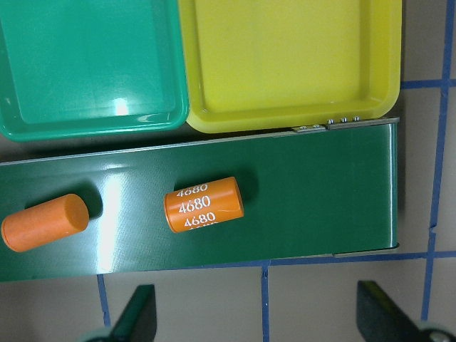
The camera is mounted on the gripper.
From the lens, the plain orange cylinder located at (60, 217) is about 0.368 m away.
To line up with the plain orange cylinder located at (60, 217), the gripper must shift left.
